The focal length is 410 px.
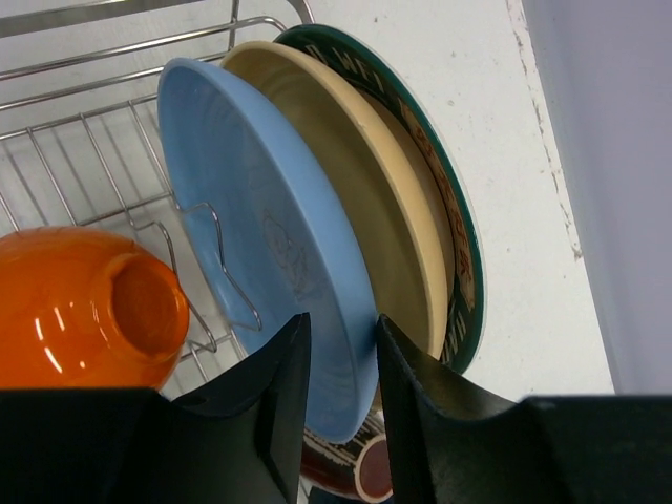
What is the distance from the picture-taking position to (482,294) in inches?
6.00

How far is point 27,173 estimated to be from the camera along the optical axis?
0.865 ft

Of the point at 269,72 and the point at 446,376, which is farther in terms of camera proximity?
the point at 269,72

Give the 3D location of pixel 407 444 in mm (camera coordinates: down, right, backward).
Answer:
(32, 11, -70)

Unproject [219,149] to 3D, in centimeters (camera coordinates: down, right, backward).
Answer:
(-5.2, -6.0, -19.8)

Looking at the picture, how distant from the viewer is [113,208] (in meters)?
0.28

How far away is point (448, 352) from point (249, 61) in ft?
0.50

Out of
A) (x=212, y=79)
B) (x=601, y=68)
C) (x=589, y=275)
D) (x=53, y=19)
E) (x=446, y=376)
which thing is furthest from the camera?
(x=589, y=275)

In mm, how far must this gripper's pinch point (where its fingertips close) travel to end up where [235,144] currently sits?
91

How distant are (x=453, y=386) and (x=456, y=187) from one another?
82 millimetres

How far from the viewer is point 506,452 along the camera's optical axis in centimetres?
3.6

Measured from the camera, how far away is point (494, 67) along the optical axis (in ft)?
1.29

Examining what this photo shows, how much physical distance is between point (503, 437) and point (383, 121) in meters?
0.13

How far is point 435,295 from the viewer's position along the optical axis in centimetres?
14.8

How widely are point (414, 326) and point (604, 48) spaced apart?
0.38m

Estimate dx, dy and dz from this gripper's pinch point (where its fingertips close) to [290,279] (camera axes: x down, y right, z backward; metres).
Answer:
(-0.006, -0.028, -0.077)

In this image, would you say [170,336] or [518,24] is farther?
[518,24]

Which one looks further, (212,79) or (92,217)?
(92,217)

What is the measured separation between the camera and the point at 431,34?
1.201 ft

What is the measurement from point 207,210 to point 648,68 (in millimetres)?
397

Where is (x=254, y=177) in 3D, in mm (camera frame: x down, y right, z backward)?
(-38, -42, -195)

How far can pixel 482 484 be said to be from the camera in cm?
4.3

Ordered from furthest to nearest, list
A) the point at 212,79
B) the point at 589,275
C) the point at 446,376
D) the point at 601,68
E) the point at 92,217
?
the point at 589,275 → the point at 601,68 → the point at 92,217 → the point at 212,79 → the point at 446,376

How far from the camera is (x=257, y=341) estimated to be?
257mm

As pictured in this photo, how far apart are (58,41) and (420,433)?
32.9 cm

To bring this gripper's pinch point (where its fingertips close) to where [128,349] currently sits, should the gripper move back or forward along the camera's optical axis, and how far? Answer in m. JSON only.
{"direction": "forward", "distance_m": 0.044}

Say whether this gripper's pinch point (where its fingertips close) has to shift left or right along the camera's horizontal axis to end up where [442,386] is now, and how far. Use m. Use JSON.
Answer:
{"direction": "right", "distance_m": 0.020}
